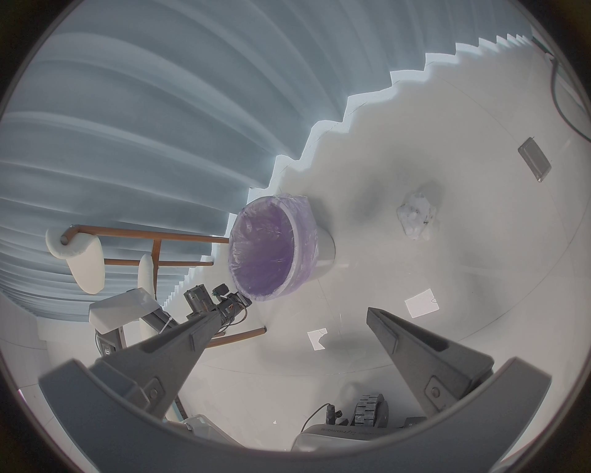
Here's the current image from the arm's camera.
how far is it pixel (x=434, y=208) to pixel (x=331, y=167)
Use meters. roughly 0.358 m
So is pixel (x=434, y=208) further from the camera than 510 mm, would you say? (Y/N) N
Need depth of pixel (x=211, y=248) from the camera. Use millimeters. It's roughly 917 mm from the lens.
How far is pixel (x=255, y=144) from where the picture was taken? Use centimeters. It's about 55.4 cm away.
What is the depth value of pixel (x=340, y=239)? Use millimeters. Looks like 483 mm.
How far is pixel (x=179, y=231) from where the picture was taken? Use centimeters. Looks like 67.2 cm.
